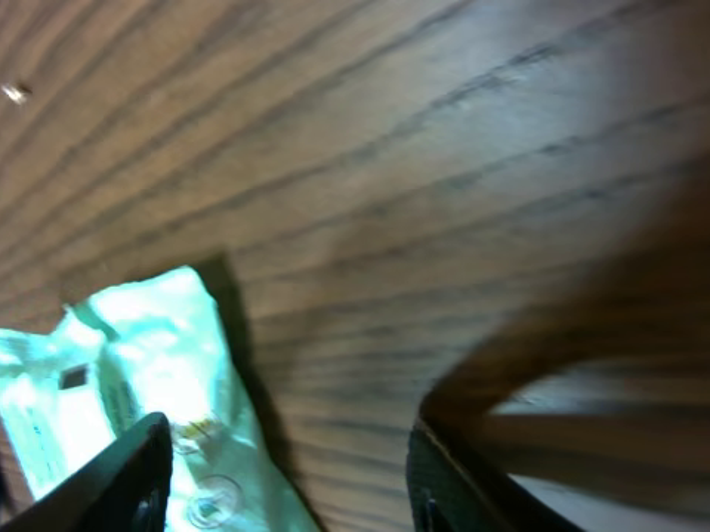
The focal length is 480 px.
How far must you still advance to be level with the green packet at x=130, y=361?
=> 31 mm
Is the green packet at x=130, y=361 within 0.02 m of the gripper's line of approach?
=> no
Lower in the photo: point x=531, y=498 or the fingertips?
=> point x=531, y=498
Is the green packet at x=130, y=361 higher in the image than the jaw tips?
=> yes
